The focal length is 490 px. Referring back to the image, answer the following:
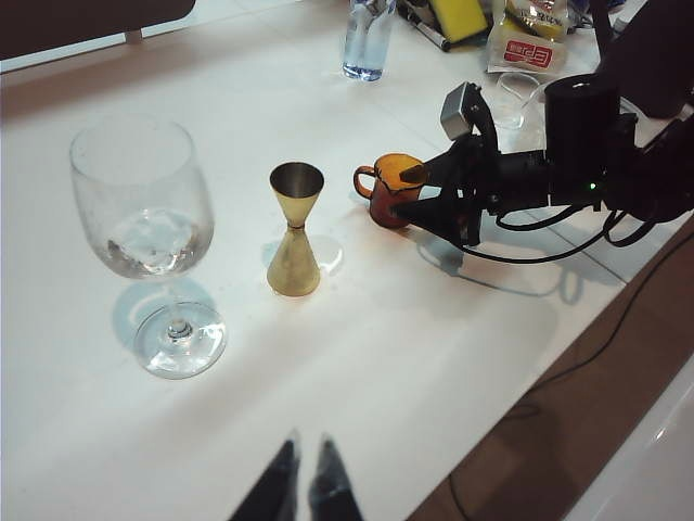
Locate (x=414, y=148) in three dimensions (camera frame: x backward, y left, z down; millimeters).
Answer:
(-643, -76, -148)

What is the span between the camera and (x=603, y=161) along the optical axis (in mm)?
427

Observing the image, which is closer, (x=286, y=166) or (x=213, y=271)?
(x=286, y=166)

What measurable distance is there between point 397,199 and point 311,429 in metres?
0.249

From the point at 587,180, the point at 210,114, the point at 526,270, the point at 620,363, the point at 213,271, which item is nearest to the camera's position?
the point at 587,180

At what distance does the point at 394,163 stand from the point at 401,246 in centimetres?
9.1

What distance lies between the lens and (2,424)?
0.361 meters

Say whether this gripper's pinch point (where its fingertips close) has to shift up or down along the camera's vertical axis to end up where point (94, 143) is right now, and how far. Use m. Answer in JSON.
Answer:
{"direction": "up", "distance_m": 0.105}

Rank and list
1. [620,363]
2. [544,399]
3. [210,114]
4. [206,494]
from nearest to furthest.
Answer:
[206,494] → [210,114] → [544,399] → [620,363]

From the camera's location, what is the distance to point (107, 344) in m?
0.413

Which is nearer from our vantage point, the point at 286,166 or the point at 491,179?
the point at 286,166

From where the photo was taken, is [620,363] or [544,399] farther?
[620,363]

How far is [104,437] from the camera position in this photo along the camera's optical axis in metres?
0.365

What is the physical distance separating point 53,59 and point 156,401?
0.535 meters

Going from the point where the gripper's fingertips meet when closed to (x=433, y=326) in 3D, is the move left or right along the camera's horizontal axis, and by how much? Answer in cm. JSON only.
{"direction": "right", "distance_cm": 8.2}

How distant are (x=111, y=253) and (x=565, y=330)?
40.5 cm

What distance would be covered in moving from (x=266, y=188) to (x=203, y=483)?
317 mm

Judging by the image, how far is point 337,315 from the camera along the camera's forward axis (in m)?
0.460

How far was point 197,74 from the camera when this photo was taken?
68.7 cm

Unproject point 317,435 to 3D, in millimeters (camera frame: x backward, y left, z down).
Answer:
(-386, 31, 136)

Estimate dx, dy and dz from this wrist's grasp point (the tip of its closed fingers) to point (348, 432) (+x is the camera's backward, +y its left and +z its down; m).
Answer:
(-0.296, -0.003, 0.097)

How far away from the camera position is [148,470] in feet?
1.165

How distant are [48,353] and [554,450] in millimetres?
958

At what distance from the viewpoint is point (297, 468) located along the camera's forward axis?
368 millimetres

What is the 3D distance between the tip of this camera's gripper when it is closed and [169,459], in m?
0.314

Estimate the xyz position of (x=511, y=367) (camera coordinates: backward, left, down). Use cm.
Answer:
(-44.8, -14.1, 9.6)

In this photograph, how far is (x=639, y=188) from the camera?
0.414 m
